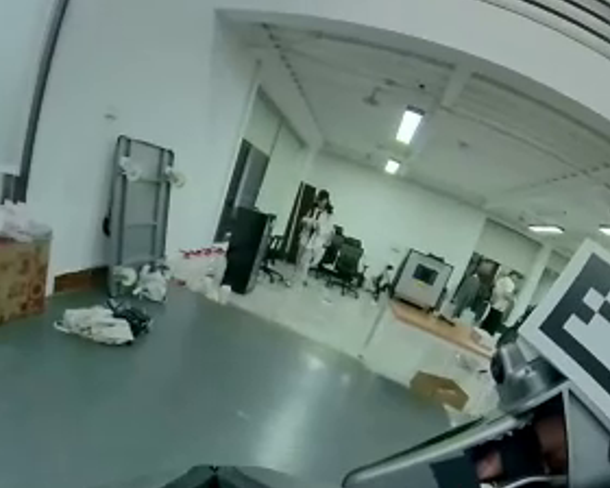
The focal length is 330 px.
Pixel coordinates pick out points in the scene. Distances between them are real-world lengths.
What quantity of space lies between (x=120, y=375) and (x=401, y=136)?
4.041 m

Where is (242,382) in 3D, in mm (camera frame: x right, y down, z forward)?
(-296, 706, 1562)

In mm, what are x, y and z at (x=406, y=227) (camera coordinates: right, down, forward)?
(2062, -357, 6988)

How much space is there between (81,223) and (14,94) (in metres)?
0.861

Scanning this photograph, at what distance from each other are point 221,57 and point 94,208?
1.803 metres

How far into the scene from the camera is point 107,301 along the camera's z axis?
1.716 metres

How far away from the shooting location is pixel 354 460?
4.213 feet

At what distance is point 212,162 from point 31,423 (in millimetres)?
2877

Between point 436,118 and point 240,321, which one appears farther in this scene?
point 436,118

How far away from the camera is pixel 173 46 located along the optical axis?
212.7 cm

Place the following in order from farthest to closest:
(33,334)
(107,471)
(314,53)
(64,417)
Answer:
1. (314,53)
2. (33,334)
3. (64,417)
4. (107,471)

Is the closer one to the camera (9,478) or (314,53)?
(9,478)

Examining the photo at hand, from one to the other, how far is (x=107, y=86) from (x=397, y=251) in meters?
6.203

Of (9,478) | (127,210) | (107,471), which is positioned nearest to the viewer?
(9,478)

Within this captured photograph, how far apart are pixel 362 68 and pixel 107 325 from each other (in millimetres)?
3433

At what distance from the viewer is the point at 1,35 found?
43.34 inches

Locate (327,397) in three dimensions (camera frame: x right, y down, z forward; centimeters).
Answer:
(16.1, 85.3, 175.9)

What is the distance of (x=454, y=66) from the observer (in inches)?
108.36

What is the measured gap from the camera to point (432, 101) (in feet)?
11.710

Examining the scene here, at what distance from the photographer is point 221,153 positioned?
10.965ft

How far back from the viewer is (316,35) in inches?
120.48

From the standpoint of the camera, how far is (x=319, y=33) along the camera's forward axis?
301.1cm

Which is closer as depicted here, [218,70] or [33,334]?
[33,334]
